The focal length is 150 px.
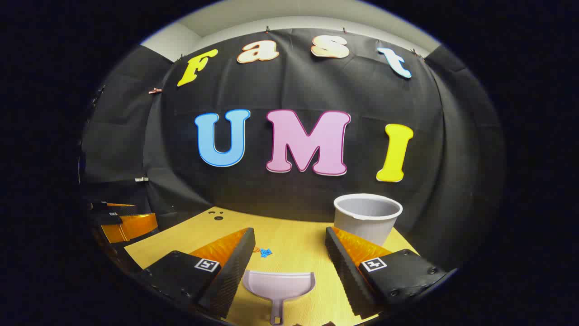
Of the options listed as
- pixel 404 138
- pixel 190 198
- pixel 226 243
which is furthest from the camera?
pixel 190 198

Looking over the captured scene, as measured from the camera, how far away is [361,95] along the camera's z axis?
52.8 centimetres

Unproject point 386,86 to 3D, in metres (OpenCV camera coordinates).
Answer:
(0.469, -0.445, 0.486)

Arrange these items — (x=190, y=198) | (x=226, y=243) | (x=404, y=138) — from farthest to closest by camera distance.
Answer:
(x=190, y=198)
(x=404, y=138)
(x=226, y=243)

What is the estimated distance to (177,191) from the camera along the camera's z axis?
0.752 metres

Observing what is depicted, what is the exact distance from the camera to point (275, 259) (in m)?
0.420

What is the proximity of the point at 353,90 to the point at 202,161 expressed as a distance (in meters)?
0.914

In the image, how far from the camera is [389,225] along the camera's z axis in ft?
0.963

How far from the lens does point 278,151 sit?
657 mm

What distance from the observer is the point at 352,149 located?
589mm

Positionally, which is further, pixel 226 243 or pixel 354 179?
pixel 354 179

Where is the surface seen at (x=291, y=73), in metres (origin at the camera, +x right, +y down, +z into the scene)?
(0.009, -0.504, 0.557)

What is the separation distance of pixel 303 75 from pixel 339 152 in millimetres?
447

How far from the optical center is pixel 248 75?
58.4 cm

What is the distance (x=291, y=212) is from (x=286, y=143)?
15.85 inches

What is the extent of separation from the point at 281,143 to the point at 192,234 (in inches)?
26.02

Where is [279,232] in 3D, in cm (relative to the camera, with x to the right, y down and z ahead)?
(-5.0, 35.4, 63.0)

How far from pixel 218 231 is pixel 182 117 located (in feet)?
2.648

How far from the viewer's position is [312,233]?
613 millimetres

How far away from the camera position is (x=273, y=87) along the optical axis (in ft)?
1.931

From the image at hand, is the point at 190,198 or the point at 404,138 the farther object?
the point at 190,198

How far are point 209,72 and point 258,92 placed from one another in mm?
432

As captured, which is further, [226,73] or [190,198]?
[190,198]
